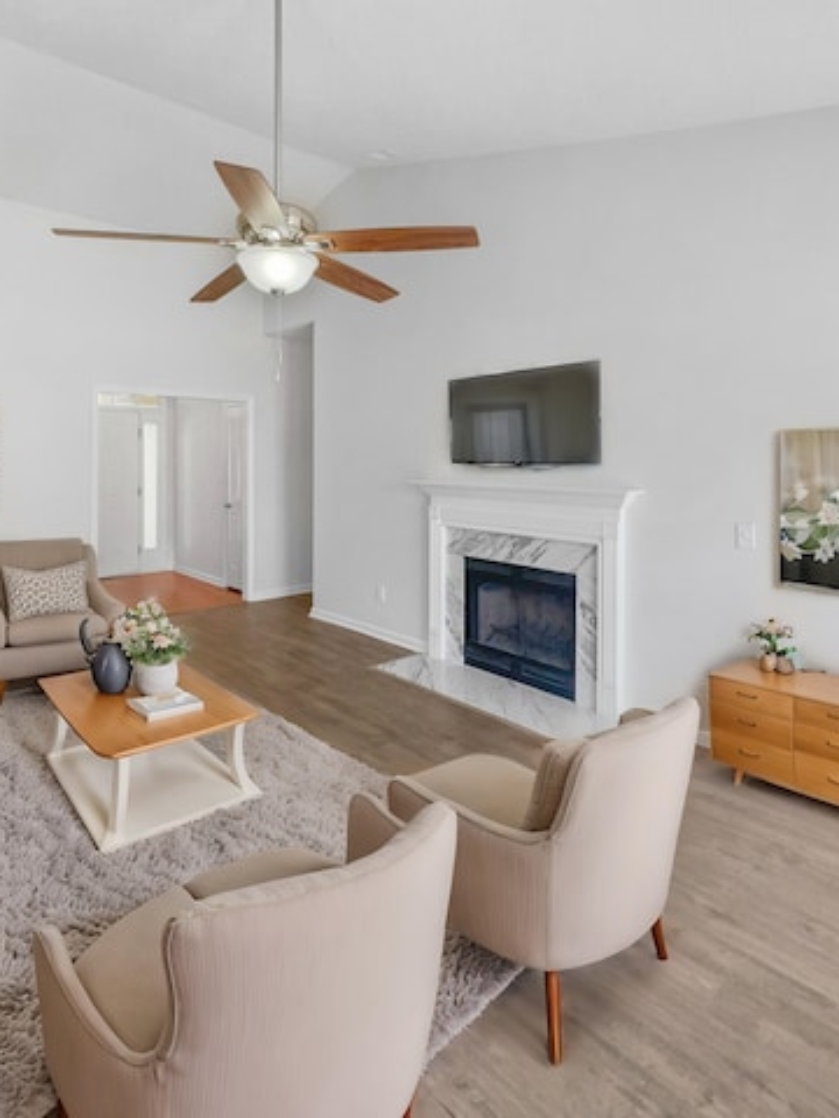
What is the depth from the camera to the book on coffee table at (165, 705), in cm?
301.4
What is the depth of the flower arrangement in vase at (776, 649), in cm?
331.2
